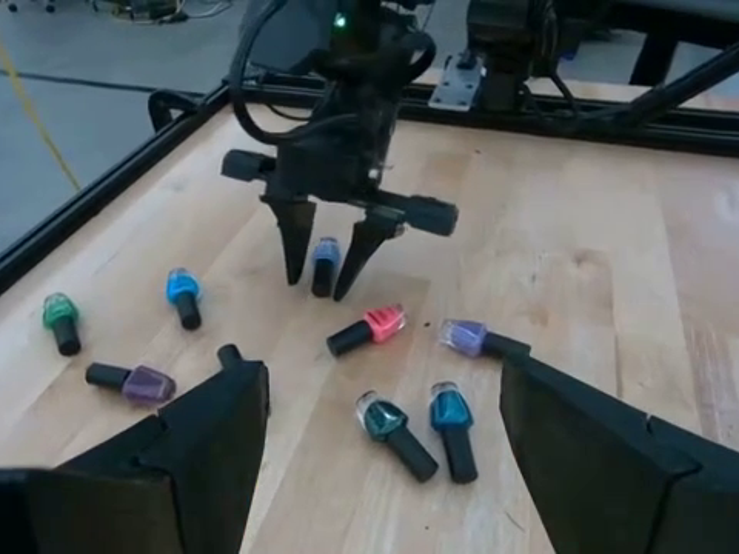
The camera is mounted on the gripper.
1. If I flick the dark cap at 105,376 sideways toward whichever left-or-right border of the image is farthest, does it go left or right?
right
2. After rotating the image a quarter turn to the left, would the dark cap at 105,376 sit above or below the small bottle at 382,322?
below
